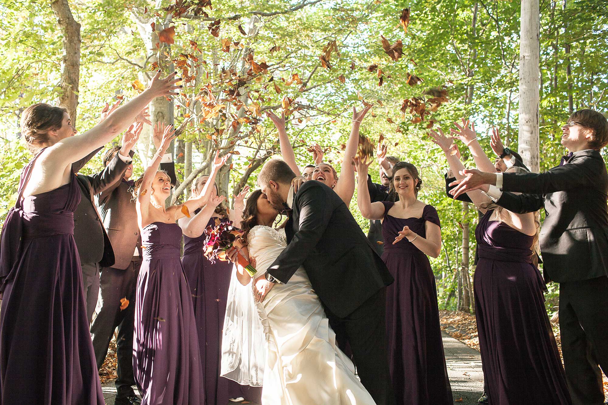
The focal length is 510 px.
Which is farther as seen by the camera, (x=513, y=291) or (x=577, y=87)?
(x=577, y=87)

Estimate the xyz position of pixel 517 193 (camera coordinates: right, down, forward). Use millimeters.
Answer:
(2068, -88, 4941)

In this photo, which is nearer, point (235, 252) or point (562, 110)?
point (235, 252)

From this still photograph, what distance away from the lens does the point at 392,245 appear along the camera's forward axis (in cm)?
520

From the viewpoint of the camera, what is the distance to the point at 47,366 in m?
3.17

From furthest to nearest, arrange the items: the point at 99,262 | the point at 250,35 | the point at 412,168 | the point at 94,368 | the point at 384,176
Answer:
the point at 250,35 > the point at 384,176 > the point at 412,168 > the point at 99,262 > the point at 94,368

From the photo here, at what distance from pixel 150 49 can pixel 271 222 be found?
23.9 feet

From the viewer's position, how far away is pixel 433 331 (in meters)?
4.89

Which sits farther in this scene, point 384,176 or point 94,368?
point 384,176

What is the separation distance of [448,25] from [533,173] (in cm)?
874

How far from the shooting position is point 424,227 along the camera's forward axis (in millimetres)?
5156

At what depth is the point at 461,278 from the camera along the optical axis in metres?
15.1

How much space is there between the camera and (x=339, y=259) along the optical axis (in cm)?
360

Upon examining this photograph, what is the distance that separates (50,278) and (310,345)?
174 centimetres

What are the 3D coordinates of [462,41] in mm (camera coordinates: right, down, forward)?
(3423, -3473, 11016)

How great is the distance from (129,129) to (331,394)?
2.88 m

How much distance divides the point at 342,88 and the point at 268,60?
2.36 m

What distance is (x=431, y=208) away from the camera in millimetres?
5148

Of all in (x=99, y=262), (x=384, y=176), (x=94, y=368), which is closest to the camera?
(x=94, y=368)

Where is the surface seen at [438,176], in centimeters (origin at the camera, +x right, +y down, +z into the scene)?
(597, -117, 2269)

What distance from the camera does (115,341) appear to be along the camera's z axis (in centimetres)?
885

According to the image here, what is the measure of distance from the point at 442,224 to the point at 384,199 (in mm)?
6858

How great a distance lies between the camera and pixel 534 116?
691cm
